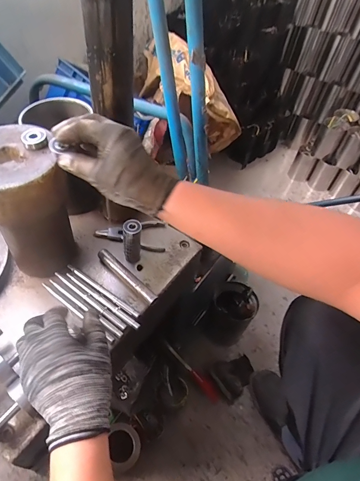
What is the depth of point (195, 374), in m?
0.876
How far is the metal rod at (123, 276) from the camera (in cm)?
56.7
